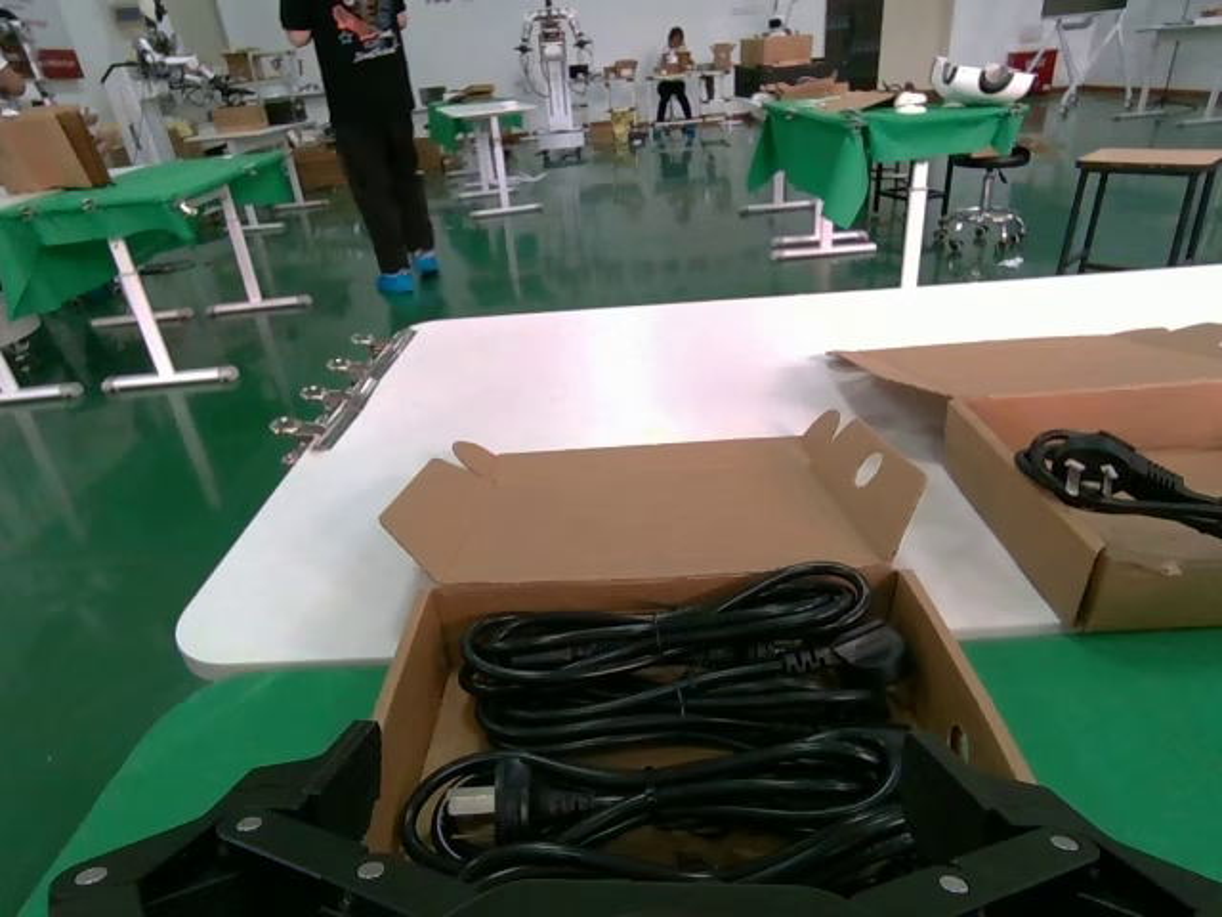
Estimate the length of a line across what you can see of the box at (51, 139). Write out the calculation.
Real size ≈ 25.4 cm
Opposite edges: (49, 108), (56, 188)
Apparent size = √((56 − 49)² + (188 − 108)²) = 80 px
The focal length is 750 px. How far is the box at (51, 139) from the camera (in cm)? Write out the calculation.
Depth = focal length × real size ÷ apparent size = 750 × 25.4 ÷ 80 = 238.1 cm
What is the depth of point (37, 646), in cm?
155.3
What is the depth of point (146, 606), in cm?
163.9
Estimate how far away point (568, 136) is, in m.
5.98
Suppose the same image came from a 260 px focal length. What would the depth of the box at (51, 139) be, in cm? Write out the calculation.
Depth = focal length × real size ÷ apparent size = 260 × 25.4 ÷ 80 = 82.5 cm
